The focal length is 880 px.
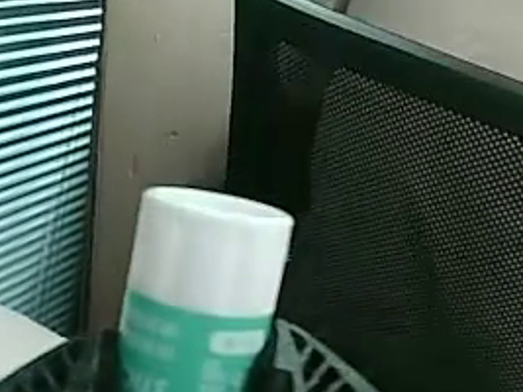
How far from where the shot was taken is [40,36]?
1.108 metres

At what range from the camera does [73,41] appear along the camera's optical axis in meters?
1.166

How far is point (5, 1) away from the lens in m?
1.041

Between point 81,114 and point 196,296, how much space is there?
113.0cm

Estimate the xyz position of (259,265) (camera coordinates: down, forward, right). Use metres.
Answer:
(0.010, 0.130, 0.000)

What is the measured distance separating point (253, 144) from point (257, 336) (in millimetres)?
560

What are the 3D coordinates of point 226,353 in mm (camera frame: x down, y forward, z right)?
(23, 129, -5)

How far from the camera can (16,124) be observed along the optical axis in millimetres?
1118

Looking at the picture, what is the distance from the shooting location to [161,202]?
128 mm

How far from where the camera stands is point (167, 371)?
12.8 centimetres

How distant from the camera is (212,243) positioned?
126 millimetres

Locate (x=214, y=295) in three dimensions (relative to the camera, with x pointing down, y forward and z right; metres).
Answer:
(0.014, 0.127, -0.007)

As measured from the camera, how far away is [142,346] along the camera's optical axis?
129 millimetres

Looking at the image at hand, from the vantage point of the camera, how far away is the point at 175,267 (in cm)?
12.7
